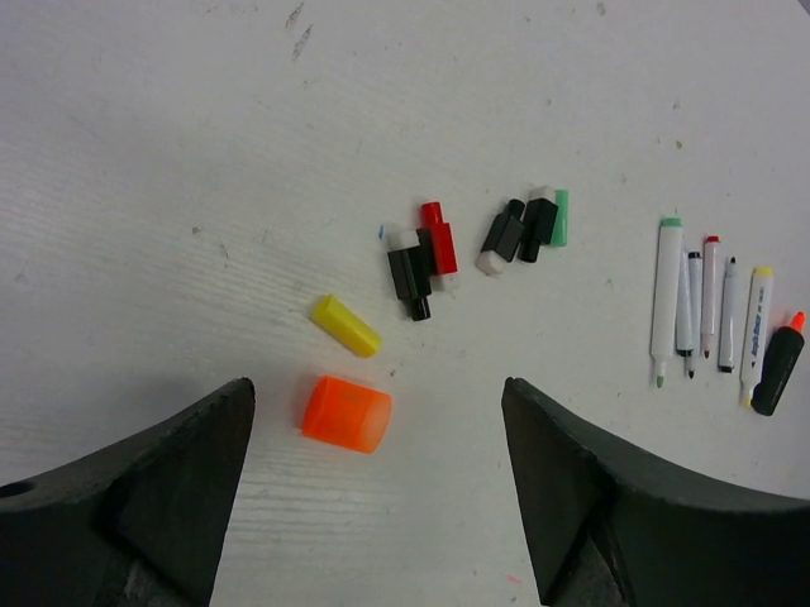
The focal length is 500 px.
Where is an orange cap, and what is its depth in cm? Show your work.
Pixel: (347, 414)
Opposite edges: (309, 403), (387, 427)
Apparent size = sqrt((387 - 309)^2 + (427 - 403)^2) = 82 px
Physical size ≈ 3.3 cm
Depth = focal length * physical size / apparent size = 500 * 3.3 / 82 = 20.1 cm
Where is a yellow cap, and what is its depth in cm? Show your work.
Pixel: (333, 316)
Opposite edges: (317, 303), (376, 352)
Apparent size = sqrt((376 - 317)^2 + (352 - 303)^2) = 77 px
Physical size ≈ 3.2 cm
Depth = focal length * physical size / apparent size = 500 * 3.2 / 77 = 20.8 cm
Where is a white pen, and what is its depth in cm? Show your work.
Pixel: (763, 275)
Opposite edges: (747, 403), (765, 267)
Apparent size = sqrt((765 - 747)^2 + (403 - 267)^2) = 137 px
Physical size ≈ 11.0 cm
Depth = focal length * physical size / apparent size = 500 * 11.0 / 137 = 40.1 cm
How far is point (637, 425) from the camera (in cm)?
31.4
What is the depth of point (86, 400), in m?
0.164
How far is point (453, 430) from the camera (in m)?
0.240
